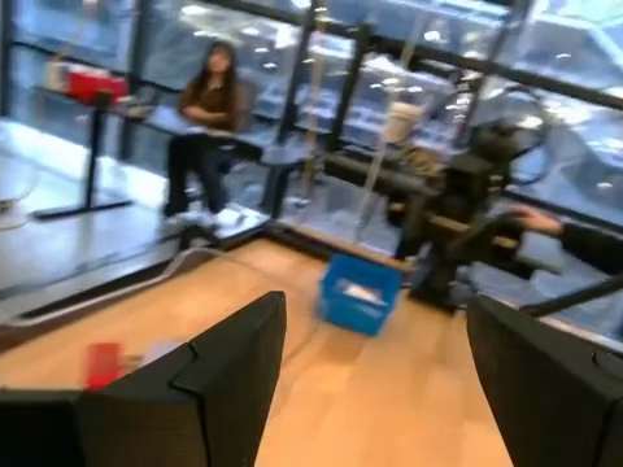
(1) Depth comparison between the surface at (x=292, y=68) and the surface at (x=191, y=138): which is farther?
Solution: surface at (x=292, y=68)
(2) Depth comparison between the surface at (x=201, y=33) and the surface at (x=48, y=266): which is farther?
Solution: surface at (x=201, y=33)
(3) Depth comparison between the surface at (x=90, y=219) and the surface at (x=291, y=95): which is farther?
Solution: surface at (x=291, y=95)
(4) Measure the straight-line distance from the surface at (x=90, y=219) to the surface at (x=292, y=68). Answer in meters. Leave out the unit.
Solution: 1.97
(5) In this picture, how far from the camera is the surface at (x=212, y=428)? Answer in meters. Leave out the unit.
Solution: 0.06
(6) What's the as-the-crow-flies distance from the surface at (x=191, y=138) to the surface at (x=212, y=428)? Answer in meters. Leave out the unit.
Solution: 2.26
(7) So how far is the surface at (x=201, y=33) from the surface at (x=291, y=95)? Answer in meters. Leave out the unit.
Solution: 1.01
